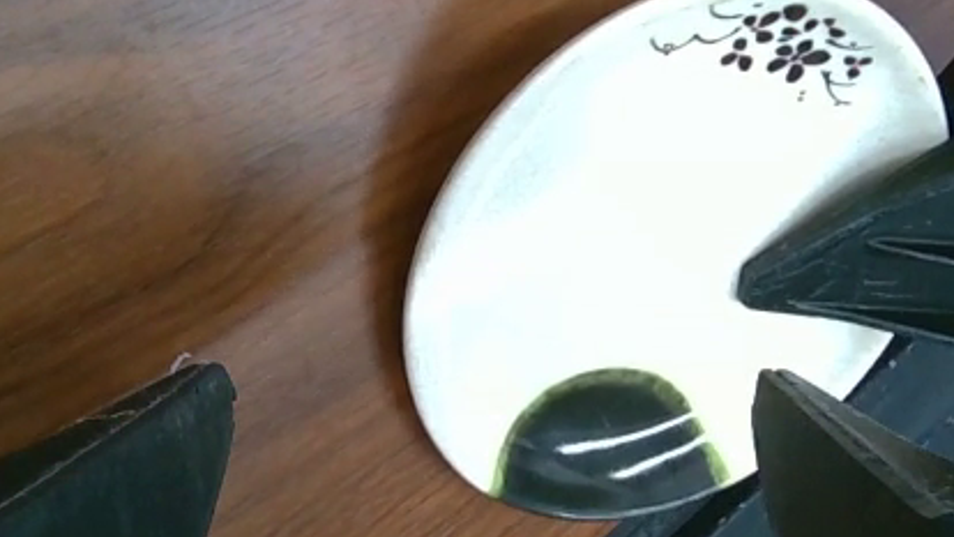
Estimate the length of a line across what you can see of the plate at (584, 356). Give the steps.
Physical span ≈ 14.8 cm
Opposite edges: (436, 443), (916, 44)
Apparent span = √((916 - 436)² + (443 - 44)²) = 624 px
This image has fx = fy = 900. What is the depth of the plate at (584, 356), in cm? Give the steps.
Distance = focal length × physical span / apparent span = 900 × 14.8 / 624 = 21.3 cm
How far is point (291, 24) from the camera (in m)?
0.167
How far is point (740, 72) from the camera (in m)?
0.211
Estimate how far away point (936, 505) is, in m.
0.089
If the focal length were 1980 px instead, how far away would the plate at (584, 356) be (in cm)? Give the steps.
Distance = focal length × physical span / apparent span = 1980 × 14.8 / 624 = 47.0 cm
